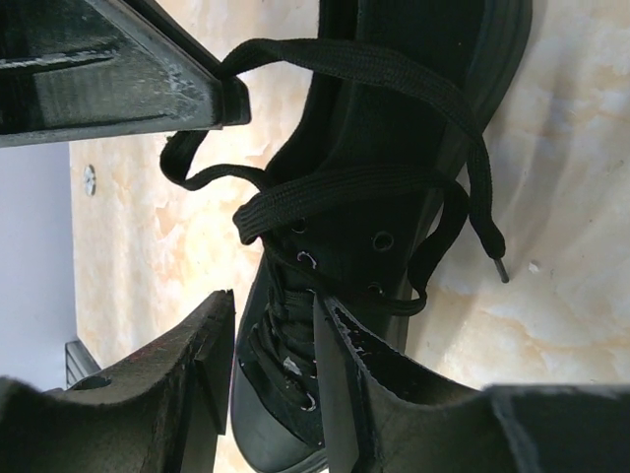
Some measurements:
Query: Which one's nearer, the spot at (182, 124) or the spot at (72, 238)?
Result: The spot at (182, 124)
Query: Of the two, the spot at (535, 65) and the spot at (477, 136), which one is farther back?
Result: The spot at (535, 65)
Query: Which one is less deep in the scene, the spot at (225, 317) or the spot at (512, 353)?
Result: The spot at (225, 317)
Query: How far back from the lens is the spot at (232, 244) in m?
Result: ~0.295 metres
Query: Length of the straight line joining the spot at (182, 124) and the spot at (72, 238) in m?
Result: ~0.653 metres
